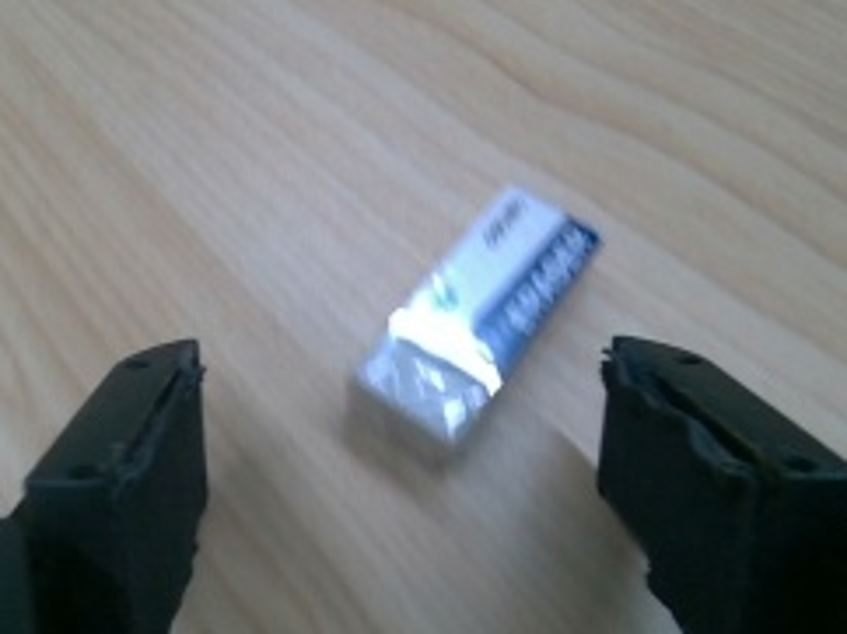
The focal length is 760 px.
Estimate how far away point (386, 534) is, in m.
0.104
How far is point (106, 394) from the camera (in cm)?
8.0
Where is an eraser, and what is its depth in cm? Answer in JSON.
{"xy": [439, 366], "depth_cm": 10.4}
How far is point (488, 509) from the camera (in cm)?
10.6
